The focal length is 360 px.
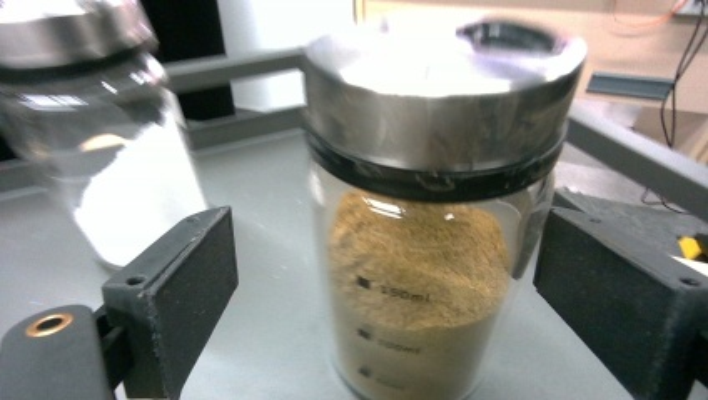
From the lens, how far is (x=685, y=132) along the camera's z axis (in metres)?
1.190

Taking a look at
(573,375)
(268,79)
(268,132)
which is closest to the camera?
(573,375)

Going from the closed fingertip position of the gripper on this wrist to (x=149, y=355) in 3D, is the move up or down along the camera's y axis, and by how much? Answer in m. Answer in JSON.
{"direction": "down", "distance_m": 0.022}

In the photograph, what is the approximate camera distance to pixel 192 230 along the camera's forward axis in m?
0.083

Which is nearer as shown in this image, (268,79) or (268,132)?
(268,132)

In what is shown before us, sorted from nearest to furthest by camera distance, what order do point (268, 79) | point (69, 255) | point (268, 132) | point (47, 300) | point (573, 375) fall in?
1. point (573, 375)
2. point (47, 300)
3. point (69, 255)
4. point (268, 132)
5. point (268, 79)

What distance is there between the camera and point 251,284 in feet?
1.071

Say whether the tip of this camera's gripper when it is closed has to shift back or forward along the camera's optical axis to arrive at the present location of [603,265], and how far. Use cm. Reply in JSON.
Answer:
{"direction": "back", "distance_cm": 3.5}

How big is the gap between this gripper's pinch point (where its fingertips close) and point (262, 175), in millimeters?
370

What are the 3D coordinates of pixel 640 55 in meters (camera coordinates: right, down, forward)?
(0.891, -0.450, 1.119)

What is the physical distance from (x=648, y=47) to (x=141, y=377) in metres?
1.482

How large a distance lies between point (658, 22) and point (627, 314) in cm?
140.0

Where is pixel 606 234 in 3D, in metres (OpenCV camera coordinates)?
(0.057, 0.008, 0.080)

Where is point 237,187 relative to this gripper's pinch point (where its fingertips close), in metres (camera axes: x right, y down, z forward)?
(-0.149, -0.022, 0.328)

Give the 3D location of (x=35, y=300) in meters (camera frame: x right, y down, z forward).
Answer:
(-0.282, 0.090, 0.321)

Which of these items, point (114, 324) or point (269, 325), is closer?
point (114, 324)

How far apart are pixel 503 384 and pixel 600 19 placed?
1264mm

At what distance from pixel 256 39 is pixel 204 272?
5.734ft

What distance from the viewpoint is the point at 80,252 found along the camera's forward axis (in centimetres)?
36.8

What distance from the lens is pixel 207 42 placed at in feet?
3.995

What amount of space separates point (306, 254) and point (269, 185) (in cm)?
12.6

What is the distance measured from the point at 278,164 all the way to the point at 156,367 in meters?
0.426

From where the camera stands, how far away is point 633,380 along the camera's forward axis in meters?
0.072

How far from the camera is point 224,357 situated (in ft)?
0.895

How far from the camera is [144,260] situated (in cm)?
7.1

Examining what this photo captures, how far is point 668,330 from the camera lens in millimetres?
64

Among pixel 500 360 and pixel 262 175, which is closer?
pixel 500 360
